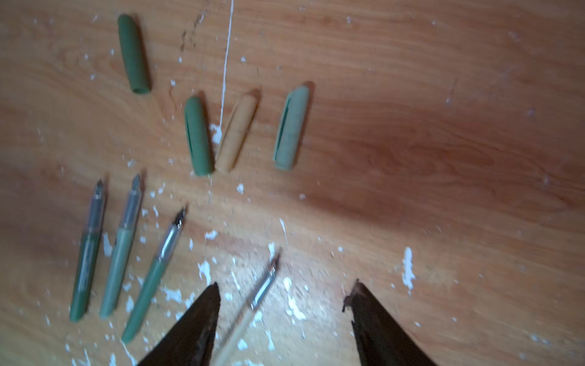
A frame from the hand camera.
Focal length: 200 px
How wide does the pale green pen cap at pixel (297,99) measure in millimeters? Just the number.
18
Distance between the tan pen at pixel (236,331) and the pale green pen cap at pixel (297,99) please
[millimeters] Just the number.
182
